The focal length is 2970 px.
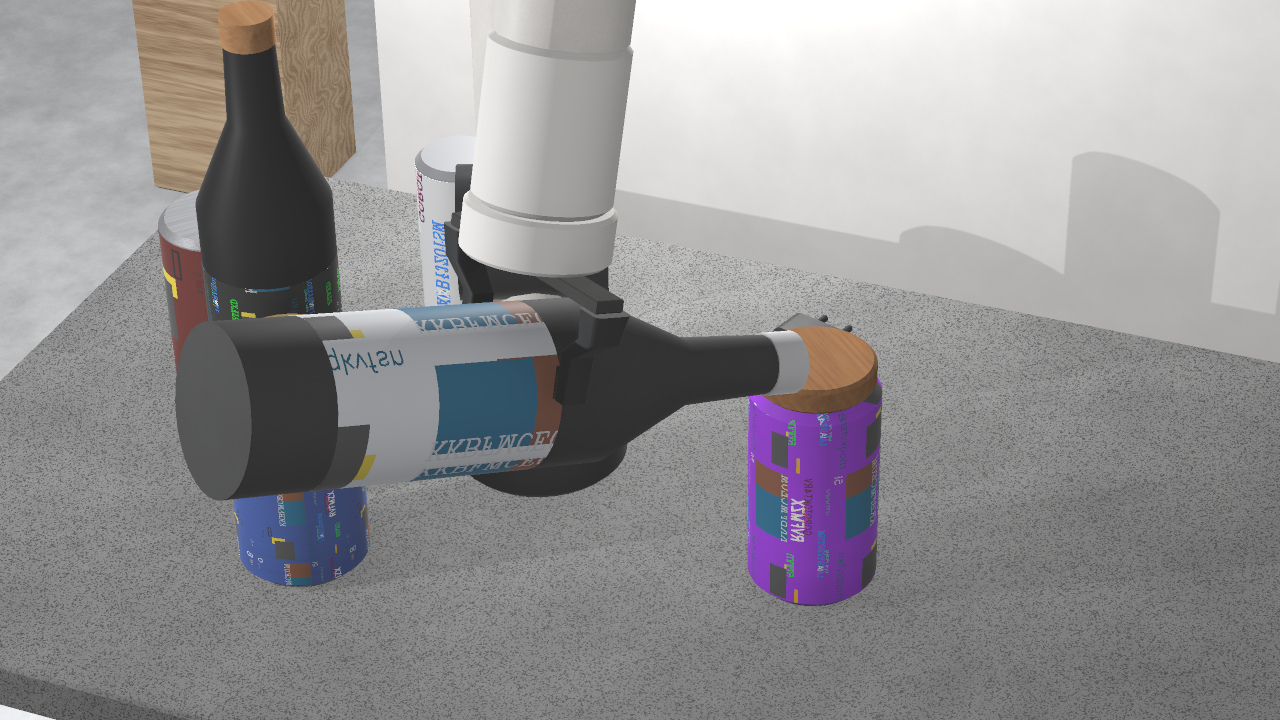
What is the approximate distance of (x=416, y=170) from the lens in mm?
1796

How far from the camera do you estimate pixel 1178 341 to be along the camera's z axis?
215.1 cm

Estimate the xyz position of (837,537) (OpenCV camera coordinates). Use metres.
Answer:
(0.107, 0.096, 1.610)

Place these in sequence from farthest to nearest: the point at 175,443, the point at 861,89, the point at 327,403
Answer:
the point at 861,89 > the point at 175,443 > the point at 327,403

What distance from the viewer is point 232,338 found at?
4.052ft

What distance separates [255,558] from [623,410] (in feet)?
1.312

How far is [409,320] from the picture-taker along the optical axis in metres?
1.284

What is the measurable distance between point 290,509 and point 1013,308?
29.23 inches

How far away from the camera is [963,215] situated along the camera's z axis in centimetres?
216.4

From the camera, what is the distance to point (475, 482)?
5.721 feet

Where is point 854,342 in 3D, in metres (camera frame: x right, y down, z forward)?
(0.115, -0.009, 1.598)

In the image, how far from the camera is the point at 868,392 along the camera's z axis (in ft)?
5.170

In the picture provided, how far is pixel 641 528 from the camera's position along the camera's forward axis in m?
1.703

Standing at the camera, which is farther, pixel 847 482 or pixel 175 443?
pixel 175 443

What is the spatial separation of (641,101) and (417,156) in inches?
17.52

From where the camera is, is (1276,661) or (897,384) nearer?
(1276,661)

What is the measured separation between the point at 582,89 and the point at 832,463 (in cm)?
38.3
